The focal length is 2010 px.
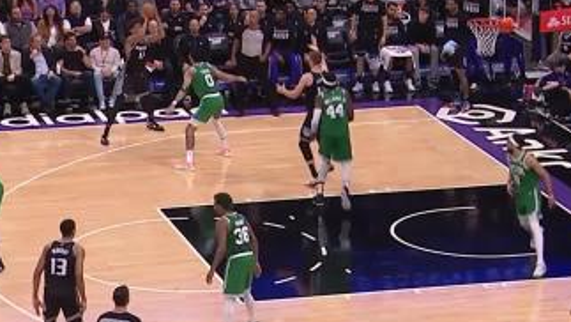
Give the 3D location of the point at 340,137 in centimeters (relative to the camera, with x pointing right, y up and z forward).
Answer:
(71, 31, 2582)

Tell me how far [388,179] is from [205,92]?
9.30ft

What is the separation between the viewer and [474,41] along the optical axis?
3355cm

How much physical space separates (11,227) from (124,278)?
2575 mm

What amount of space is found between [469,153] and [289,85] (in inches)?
176

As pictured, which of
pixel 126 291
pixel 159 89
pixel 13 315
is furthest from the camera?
pixel 159 89

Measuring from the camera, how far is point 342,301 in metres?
23.1

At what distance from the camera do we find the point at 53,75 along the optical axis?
3215 centimetres

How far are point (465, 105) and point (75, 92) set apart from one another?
6.32 meters

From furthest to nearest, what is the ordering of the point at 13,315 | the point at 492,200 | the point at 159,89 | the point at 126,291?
the point at 159,89, the point at 492,200, the point at 13,315, the point at 126,291

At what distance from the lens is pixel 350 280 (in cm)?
2390

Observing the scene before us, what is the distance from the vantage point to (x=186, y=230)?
25.6m

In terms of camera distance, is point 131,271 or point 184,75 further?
point 184,75

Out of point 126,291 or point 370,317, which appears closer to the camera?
point 126,291

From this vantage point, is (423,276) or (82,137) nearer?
(423,276)

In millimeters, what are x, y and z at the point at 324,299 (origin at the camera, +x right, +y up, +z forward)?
(449, -1603, 23169)

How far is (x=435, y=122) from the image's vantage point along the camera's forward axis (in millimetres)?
31611

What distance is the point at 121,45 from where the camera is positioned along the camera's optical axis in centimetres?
3354

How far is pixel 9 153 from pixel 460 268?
8129 mm

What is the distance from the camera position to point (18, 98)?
31966 mm

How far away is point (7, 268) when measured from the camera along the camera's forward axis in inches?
947

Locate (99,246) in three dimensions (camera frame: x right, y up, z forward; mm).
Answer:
(-2302, -1063, 24910)

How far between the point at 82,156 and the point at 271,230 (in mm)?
4652
